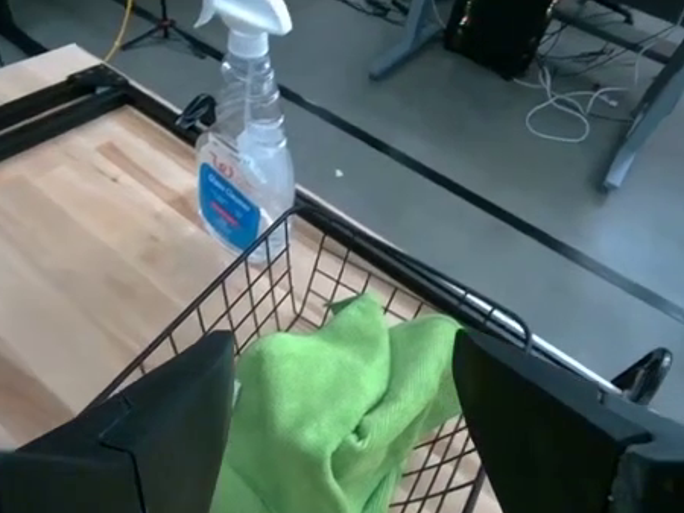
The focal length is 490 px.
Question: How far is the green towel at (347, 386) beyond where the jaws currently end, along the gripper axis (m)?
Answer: 0.183

